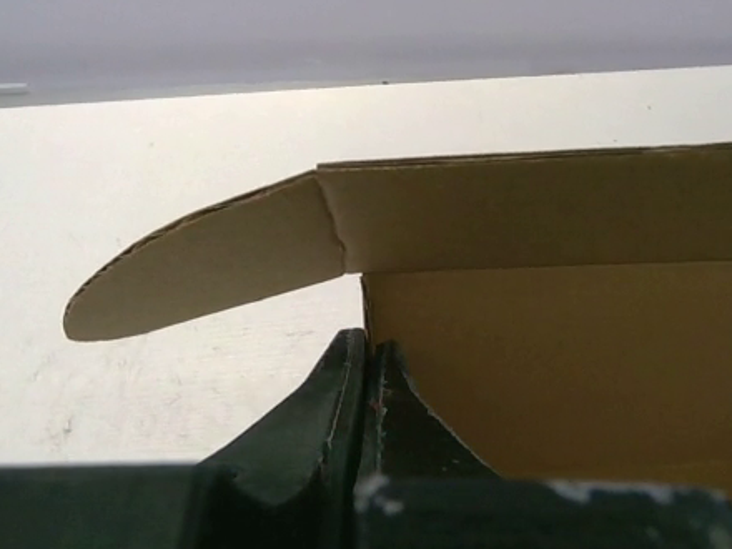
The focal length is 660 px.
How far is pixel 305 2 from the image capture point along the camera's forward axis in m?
0.52

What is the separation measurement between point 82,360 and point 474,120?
1.083 ft

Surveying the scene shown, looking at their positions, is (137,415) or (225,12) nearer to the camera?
(137,415)

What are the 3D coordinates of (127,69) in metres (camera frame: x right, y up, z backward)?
(-0.203, 0.175, -0.563)

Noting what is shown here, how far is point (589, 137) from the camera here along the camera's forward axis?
1.645 ft

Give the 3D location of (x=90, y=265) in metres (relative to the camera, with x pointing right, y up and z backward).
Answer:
(-0.183, 0.006, -0.441)

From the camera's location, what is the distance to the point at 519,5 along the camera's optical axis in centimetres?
52.2

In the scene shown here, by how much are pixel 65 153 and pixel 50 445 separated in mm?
236

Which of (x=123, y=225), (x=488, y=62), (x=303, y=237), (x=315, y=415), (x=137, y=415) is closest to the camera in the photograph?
(x=315, y=415)

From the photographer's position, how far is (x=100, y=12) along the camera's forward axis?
1.709 ft

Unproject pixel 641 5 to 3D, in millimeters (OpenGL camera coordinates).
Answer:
(225, 219, -522)

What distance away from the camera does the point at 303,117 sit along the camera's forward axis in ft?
1.71

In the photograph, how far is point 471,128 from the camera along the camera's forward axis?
0.51m

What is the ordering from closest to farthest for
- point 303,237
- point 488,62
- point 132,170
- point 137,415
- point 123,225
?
point 303,237, point 137,415, point 123,225, point 132,170, point 488,62

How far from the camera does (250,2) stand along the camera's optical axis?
51.6 centimetres

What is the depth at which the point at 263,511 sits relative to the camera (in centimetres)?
4.1

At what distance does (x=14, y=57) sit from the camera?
55.4 cm

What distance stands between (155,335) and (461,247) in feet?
1.05

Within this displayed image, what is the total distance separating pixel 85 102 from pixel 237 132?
13.7cm

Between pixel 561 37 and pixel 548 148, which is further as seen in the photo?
pixel 561 37

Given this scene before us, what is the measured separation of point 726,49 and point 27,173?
58.4cm

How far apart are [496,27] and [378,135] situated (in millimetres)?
142

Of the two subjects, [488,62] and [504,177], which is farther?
[488,62]
